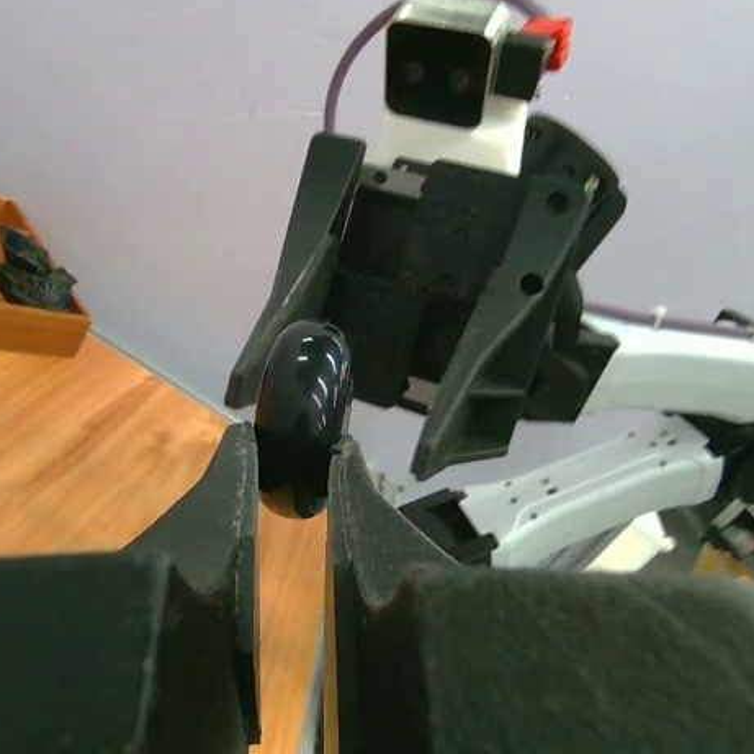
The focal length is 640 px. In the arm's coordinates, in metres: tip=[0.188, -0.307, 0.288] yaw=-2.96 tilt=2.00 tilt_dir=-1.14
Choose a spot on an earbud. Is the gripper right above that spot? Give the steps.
Earbud: at (308, 378)
Spot straight below the gripper: (294, 446)
Error right in the image ≈ -0.005 m (measured in the arm's xy plane; from this camera angle, the point appears right of the landing spot)
Error up in the image ≈ -0.001 m
Image right, in the arm's axes = (cos(yaw), sin(yaw)) = (cos(-2.96), sin(-2.96)) = (-0.984, -0.181)
Image up, in the arm's axes = (-sin(yaw), cos(yaw)) = (0.181, -0.984)
Move = error right * image right + error up * image up = -0.005 * (-0.984, -0.181) + (-0.001) * (0.181, -0.984) = (0.005, 0.002) m
New position = tip + move = (0.188, -0.307) + (0.005, 0.002) = (0.193, -0.305) m
Length of the move = sqrt(0.005^2 + 0.002^2) = 0.005 m
Lined up (within 0.02 m)? 0.005 < 0.02, so yes
